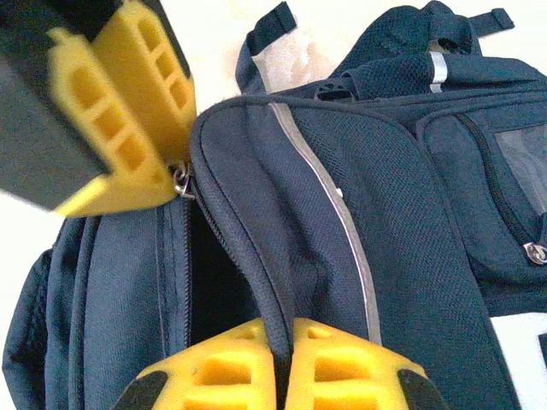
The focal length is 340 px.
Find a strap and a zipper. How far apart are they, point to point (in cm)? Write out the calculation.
Strap: at (494, 21), depth ~ 34.1 cm
Zipper: at (534, 251), depth ~ 19.4 cm
Gap in the image plane ~ 22.9 cm
Depth gap = 34.1 - 19.4 = 14.7 cm
Distance = sqrt(gap in the image plane**2 + depth gap**2) = sqrt(22.9**2 + 14.7**2) = 27.2 cm
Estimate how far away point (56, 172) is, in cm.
9.4
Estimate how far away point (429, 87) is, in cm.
25.6
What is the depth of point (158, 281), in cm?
12.4
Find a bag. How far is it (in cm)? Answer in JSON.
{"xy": [326, 192], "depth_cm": 13.1}
